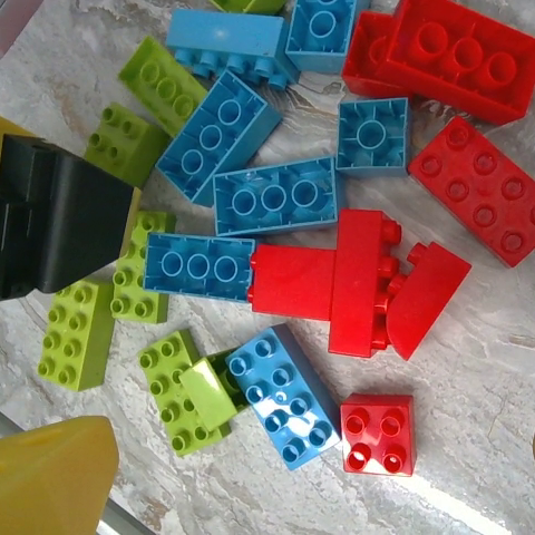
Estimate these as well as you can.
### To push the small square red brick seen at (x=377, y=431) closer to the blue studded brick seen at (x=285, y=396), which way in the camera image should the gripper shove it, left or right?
left

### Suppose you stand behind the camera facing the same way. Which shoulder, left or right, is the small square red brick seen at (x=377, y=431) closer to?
right

